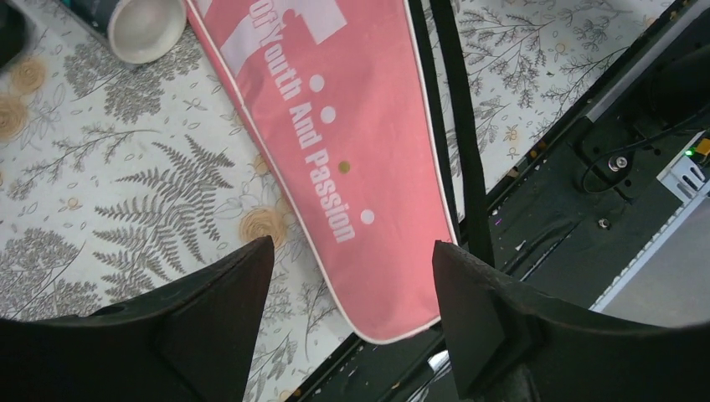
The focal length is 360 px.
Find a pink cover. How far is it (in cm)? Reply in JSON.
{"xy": [314, 59], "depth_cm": 27.4}
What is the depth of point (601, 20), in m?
0.333
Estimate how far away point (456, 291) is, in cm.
11.5
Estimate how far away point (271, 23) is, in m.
0.279
